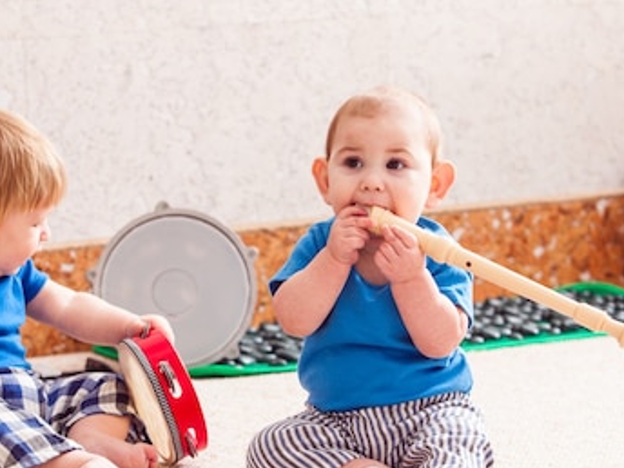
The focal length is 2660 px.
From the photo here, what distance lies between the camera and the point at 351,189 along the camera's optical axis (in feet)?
12.3

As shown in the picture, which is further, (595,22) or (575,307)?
(595,22)

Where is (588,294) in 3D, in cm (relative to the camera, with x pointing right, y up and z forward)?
(67, -15, 649)

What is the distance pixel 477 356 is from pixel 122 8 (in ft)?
3.77

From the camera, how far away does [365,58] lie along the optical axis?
638 centimetres

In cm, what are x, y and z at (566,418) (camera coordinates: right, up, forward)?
(44, -32, 457)

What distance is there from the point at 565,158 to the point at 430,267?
3.00m

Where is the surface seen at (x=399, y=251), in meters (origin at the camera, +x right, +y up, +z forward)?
(0.12, -0.02, 3.62)

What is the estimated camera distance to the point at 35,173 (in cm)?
398

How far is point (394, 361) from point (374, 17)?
2.67 metres

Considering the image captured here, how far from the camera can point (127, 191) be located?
6.02m

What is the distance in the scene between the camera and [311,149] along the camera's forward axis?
248 inches

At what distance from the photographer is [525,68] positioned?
22.0 ft

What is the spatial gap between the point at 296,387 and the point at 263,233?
112 cm

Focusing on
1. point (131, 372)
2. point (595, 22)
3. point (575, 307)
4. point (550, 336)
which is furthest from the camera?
point (595, 22)

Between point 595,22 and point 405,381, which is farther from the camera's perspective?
point 595,22

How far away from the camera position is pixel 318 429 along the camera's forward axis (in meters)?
3.82

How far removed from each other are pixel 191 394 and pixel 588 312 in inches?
32.7

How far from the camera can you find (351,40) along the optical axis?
635 centimetres

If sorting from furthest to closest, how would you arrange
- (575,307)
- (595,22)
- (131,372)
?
(595,22) > (131,372) > (575,307)

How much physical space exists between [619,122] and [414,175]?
10.7ft

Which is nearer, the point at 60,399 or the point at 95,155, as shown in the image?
the point at 60,399

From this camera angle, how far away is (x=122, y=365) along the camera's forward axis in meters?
4.24
